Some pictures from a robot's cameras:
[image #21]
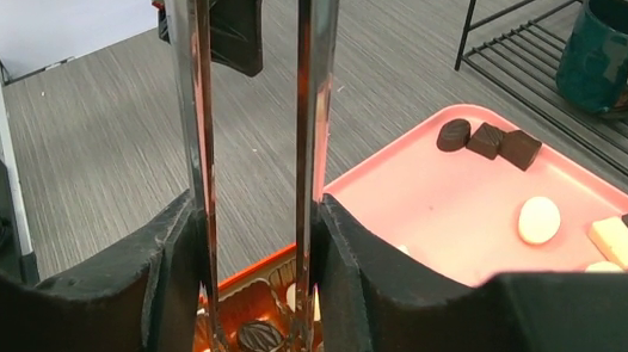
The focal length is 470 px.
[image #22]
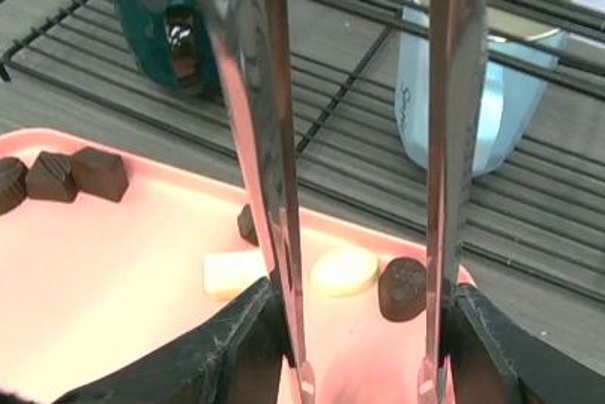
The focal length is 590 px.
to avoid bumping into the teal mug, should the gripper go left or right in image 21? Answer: Left
